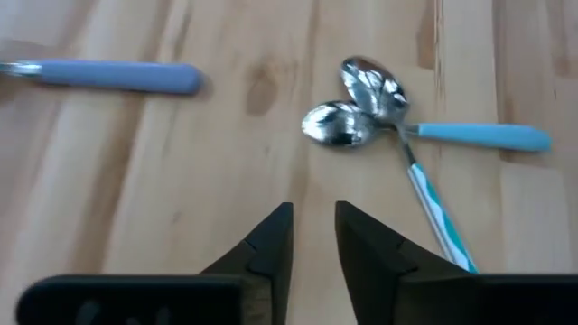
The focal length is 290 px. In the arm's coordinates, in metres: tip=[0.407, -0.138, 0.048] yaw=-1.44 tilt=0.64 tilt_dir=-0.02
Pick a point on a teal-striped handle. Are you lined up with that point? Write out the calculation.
Teal-striped handle: pixel (437, 212)
Where the gripper would land if lowered vertically: (299, 226)
Gap right in the picture: about 0.078 m
Gap up in the picture: about 0.008 m
Picture right, in the arm's axes = (cos(yaw), sin(yaw)) = (cos(-1.44), sin(-1.44)) = (0.130, -0.991)
Picture up, in the arm's axes = (-sin(yaw), cos(yaw)) = (0.991, 0.130)
Move = gap right * picture right + gap up * picture up = 0.078 * (0.130, -0.991) + 0.008 * (0.991, 0.130) = (0.018, -0.076) m
Goal = tip + move = (0.407, -0.138) + (0.018, -0.076) = (0.425, -0.214) m
Distance to move = sqrt(0.018^2 + (-0.076)^2) = 0.078 m
Lined up (within 0.02 m)? 0.078 >= 0.02, so no
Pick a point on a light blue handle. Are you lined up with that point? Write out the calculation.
Light blue handle: pixel (489, 135)
Where the gripper would land if lowered vertically: (299, 226)
Gap right in the picture: about 0.113 m
Gap up in the picture: about 0.054 m
Picture right, in the arm's axes = (cos(yaw), sin(yaw)) = (cos(-1.44), sin(-1.44)) = (0.130, -0.991)
Picture up, in the arm's axes = (-sin(yaw), cos(yaw)) = (0.991, 0.130)
Move = gap right * picture right + gap up * picture up = 0.113 * (0.130, -0.991) + 0.054 * (0.991, 0.130) = (0.068, -0.105) m
Goal = tip + move = (0.407, -0.138) + (0.068, -0.105) = (0.475, -0.243) m
Distance to move = sqrt(0.068^2 + (-0.105)^2) = 0.125 m
Lined up (within 0.02 m)? 0.125 >= 0.02, so no
